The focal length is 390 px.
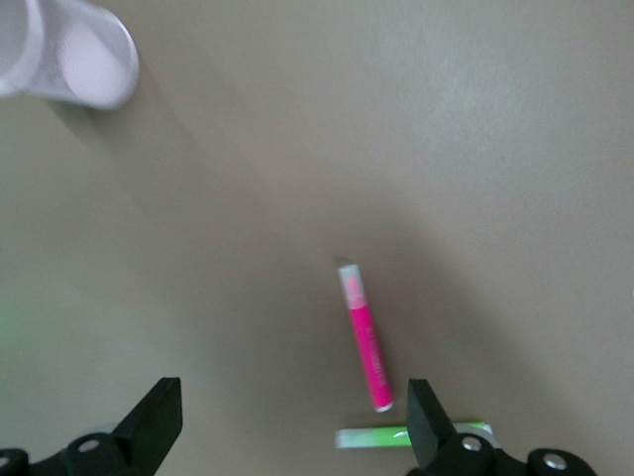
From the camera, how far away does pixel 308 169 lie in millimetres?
320

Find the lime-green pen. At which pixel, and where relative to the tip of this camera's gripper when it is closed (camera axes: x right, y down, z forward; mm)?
[371, 436], offset (57, 112, 179)

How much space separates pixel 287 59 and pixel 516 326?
280 millimetres

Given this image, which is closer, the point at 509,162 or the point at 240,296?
the point at 509,162

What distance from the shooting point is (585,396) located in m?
0.298

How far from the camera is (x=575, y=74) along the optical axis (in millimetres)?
260

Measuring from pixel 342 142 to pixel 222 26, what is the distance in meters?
0.139

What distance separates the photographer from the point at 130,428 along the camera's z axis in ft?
0.375

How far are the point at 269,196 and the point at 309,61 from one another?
0.113 metres

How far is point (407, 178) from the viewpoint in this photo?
0.988 ft

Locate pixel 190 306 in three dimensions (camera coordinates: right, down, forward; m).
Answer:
(-0.127, 0.063, 0.377)

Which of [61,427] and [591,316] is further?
[61,427]

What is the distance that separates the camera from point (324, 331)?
0.345 meters

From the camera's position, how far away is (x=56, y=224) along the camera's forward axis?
40.0cm

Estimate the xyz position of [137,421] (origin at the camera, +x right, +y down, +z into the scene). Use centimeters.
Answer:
(-5.6, 5.5, 11.6)

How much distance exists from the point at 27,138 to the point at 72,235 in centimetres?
10.7

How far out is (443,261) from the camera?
0.306 m

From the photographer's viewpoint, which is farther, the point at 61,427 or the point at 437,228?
the point at 61,427

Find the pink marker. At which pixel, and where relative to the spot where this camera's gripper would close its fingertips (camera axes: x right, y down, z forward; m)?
(366, 338), offset (0.049, 0.020, 0.162)

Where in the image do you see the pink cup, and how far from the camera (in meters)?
[84, 64], 0.295 meters
